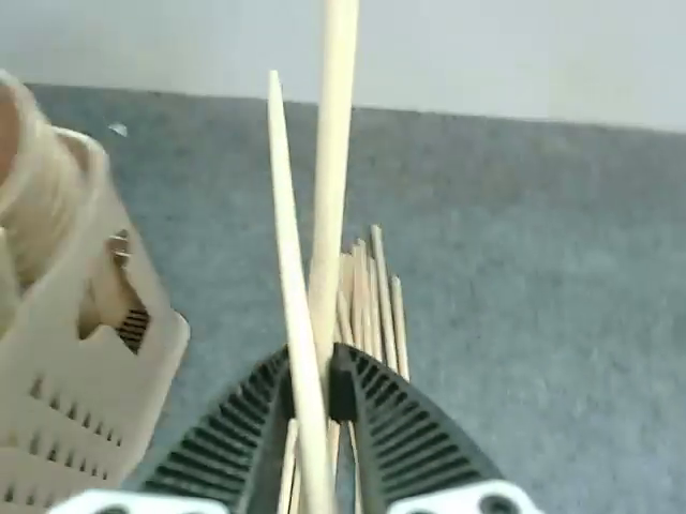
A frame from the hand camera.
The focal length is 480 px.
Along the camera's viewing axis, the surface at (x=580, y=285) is 14.0 inches out.
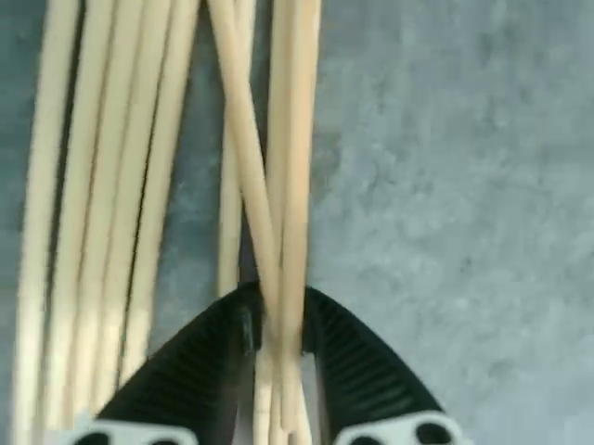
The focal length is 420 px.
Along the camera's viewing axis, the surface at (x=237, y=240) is 5.2 inches out.
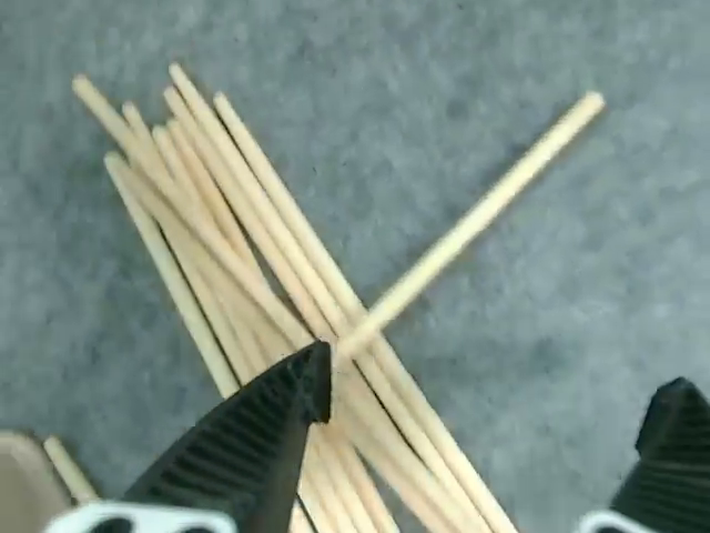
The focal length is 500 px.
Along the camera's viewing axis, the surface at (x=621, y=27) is 5.5 inches out.
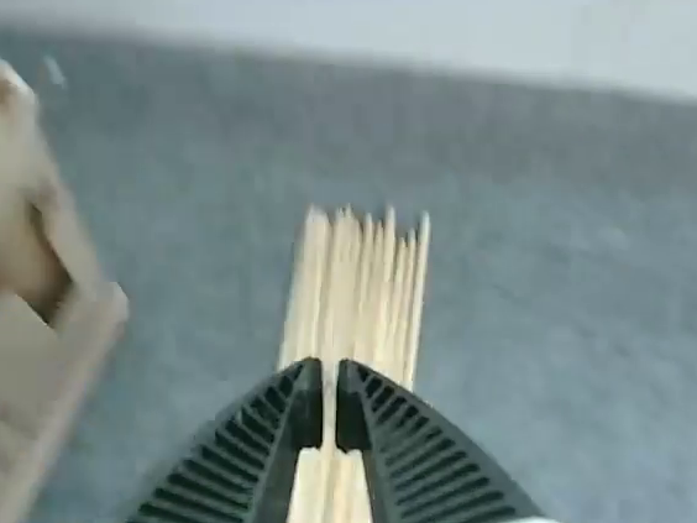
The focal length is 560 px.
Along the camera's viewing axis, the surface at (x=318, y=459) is 10.1 inches out.
